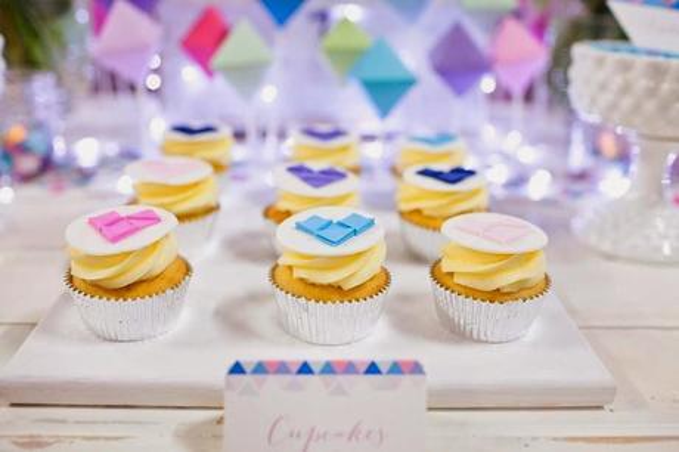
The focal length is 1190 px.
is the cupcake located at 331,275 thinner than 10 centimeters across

Yes

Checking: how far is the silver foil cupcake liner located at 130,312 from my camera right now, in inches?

26.9 inches, roughly.

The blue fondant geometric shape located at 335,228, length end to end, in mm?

I'd put the blue fondant geometric shape located at 335,228 at 45 millimeters.

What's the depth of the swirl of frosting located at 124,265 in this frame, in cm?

About 67.8 centimeters.

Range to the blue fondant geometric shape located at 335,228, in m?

The depth is 0.706 meters.

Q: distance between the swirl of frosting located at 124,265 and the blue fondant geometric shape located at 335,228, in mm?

Looks like 125 millimeters.

